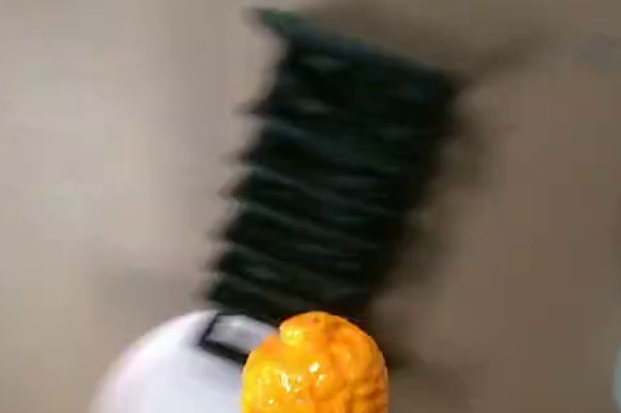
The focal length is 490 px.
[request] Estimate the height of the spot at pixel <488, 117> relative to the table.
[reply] roughly 0.0 centimeters
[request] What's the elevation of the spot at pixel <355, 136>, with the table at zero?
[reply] roughly 2.9 centimeters
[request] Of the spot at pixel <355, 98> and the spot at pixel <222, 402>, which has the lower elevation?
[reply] the spot at pixel <355, 98>
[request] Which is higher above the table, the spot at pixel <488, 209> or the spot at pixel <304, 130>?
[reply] the spot at pixel <304, 130>
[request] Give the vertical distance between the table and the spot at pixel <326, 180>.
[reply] roughly 3.4 centimeters
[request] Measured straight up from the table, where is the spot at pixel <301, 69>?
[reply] roughly 1.9 centimeters
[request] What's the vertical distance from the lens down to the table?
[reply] roughly 35.9 centimeters
